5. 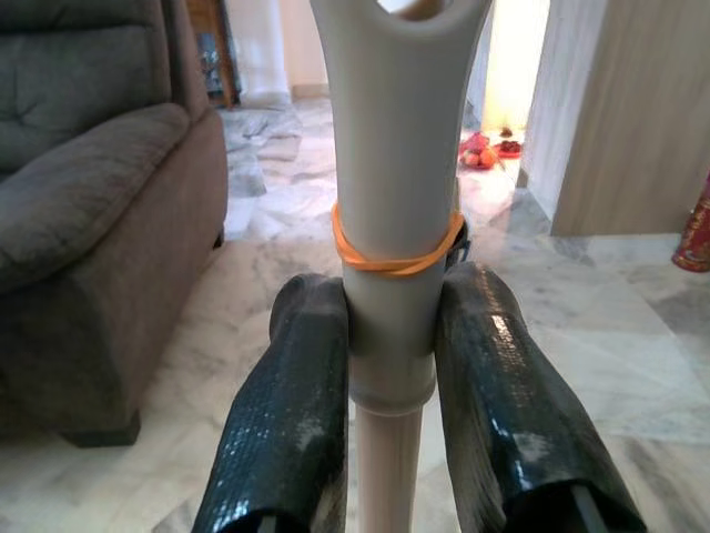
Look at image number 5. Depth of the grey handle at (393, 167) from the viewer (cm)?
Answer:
6.9cm.
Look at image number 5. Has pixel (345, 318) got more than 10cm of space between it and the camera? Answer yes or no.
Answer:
No.
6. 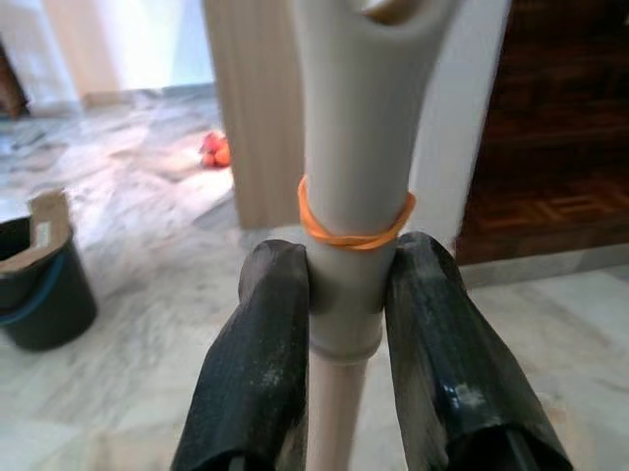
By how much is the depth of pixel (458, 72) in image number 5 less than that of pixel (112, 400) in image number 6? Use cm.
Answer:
86.0cm.
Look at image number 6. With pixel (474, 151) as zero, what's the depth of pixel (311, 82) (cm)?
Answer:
-84.7cm.
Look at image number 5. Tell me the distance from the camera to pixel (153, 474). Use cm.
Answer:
93.1cm.
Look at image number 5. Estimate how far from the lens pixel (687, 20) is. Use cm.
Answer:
115.3cm.
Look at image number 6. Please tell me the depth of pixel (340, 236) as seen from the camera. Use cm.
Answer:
7.7cm.
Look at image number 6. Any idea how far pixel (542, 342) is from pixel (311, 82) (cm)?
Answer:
110.1cm.
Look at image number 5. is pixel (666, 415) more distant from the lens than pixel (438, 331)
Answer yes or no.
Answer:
Yes.
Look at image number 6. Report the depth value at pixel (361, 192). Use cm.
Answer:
7.0cm.
